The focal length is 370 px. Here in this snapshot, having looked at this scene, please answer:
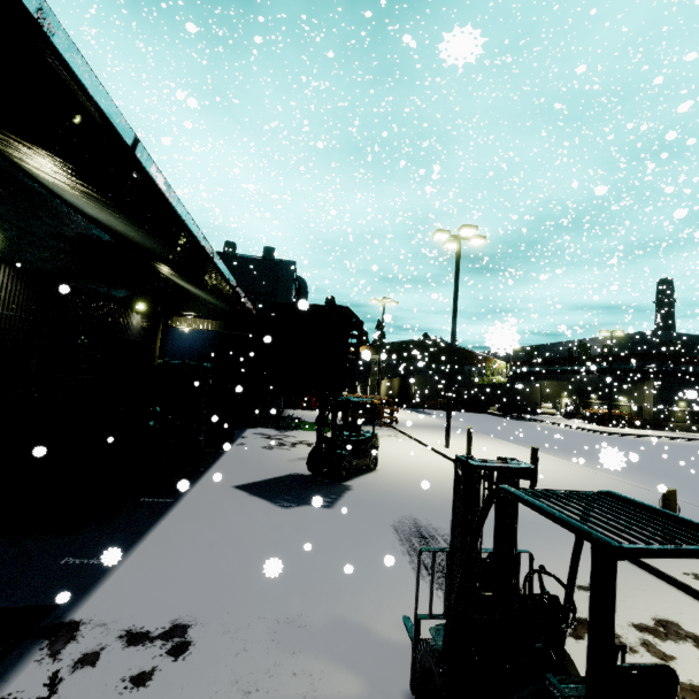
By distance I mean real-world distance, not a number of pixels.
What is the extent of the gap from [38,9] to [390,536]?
7936 millimetres

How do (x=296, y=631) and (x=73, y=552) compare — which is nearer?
(x=296, y=631)

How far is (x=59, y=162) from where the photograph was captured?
684cm

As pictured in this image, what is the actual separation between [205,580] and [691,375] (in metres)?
51.9

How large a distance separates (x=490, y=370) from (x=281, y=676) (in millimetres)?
56912

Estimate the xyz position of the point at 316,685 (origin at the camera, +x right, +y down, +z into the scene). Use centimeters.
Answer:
(-30, 307, 341)

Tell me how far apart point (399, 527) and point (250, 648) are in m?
4.06

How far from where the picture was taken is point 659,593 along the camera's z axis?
18.1 feet

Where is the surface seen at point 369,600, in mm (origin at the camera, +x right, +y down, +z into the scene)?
(261, 3232, 4778)

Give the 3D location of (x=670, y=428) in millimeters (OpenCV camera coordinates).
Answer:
(35163, 8594, 39812)

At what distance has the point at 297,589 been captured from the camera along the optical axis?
4.92 metres

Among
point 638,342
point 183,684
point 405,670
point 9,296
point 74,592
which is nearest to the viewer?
point 183,684

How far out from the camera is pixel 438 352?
5499cm

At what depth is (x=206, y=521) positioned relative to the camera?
6.86m

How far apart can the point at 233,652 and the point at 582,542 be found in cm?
344

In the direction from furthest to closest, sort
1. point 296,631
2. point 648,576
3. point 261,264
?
point 261,264 → point 648,576 → point 296,631

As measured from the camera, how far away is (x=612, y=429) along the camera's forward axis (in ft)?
115

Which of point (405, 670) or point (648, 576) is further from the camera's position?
point (648, 576)

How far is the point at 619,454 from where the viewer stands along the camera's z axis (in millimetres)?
1346

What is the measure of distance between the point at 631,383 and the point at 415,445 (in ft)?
128

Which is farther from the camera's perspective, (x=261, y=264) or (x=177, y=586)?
(x=261, y=264)

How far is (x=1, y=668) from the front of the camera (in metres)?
3.35

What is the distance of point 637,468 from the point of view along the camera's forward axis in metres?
16.7
